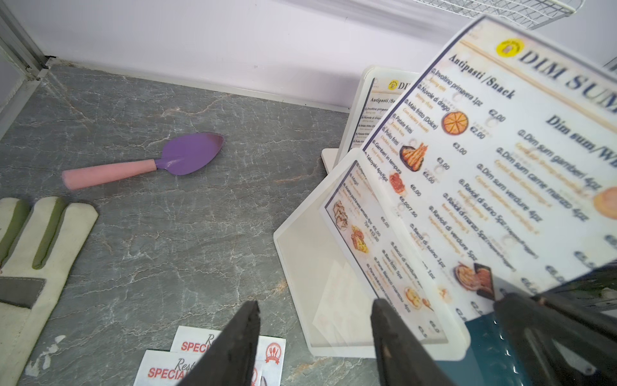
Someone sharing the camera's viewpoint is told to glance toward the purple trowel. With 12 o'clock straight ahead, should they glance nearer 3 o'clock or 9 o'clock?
9 o'clock
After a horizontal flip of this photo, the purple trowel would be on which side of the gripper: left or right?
right
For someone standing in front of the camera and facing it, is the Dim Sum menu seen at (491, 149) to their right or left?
left
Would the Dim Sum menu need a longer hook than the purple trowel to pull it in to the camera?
no
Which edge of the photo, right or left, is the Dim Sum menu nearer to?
right
